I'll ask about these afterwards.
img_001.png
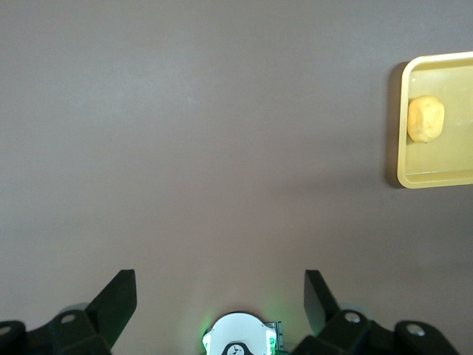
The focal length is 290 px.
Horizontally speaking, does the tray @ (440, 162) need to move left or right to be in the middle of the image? Left
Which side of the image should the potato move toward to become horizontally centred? Left
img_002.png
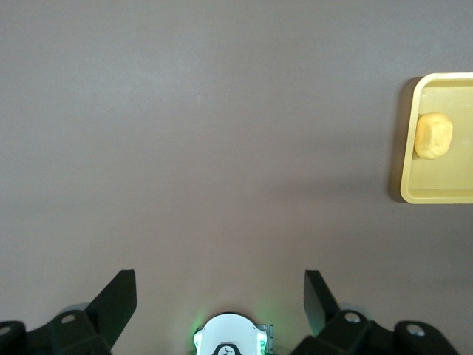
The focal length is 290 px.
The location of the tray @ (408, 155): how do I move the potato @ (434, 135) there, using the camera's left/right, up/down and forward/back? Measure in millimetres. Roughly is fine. 29 mm to the left / 37 mm down / 36 mm forward
